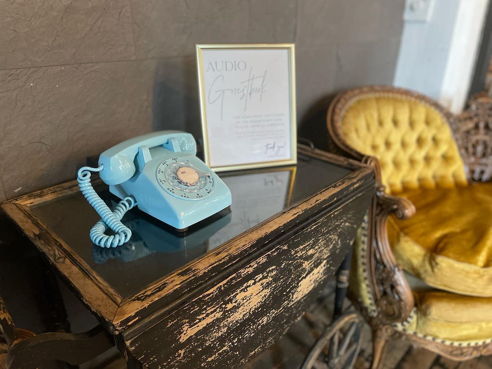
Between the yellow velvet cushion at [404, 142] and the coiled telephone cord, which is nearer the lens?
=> the coiled telephone cord
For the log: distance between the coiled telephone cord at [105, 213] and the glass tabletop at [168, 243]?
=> 11.5 centimeters
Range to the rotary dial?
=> 85.6 centimeters
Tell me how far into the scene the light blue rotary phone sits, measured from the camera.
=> 82.0 centimeters
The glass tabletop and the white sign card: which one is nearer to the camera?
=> the glass tabletop
